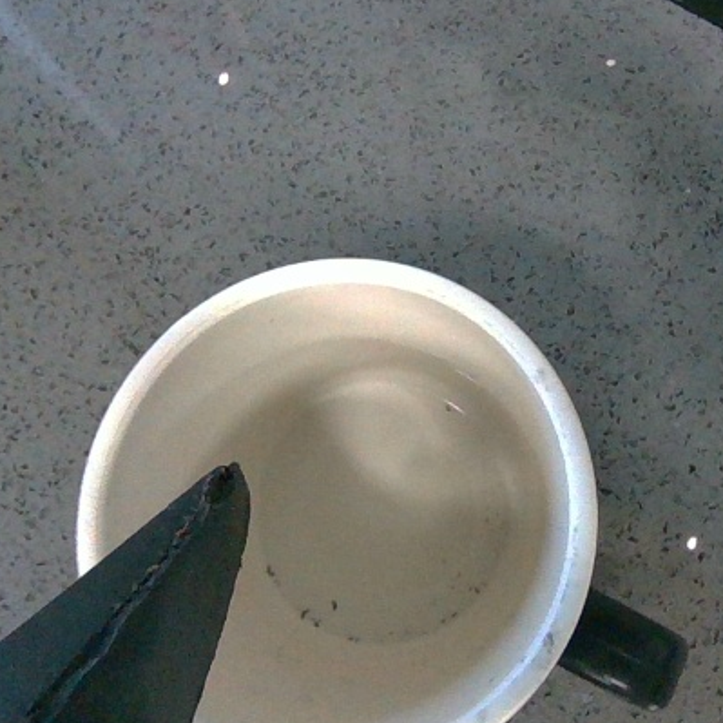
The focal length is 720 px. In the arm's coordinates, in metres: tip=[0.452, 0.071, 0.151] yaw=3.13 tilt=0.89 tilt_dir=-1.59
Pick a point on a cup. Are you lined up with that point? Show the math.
Cup: at (334, 506)
Where the gripper would land if lowered straight down: (477, 536)
Gap right in the picture ≈ -0.042 m
Gap up in the picture ≈ 0.008 m
Picture right, in the arm's axes = (cos(yaw), sin(yaw)) = (cos(3.13), sin(3.13)) = (-1.000, 0.012)
Picture up, in the arm's axes = (-sin(yaw), cos(yaw)) = (-0.012, -1.000)
Move = gap right × picture right + gap up × picture up = -0.042 × (-1.000, 0.012) + 0.008 × (-0.012, -1.000) = (0.042, -0.009) m
Target = tip + move = (0.452, 0.071) + (0.042, -0.009) = (0.494, 0.062) m
Distance to move = √(0.042² + (-0.009)²) = 0.043 m
Lined up (within 0.02 m)? 0.043 ≥ 0.02, so no
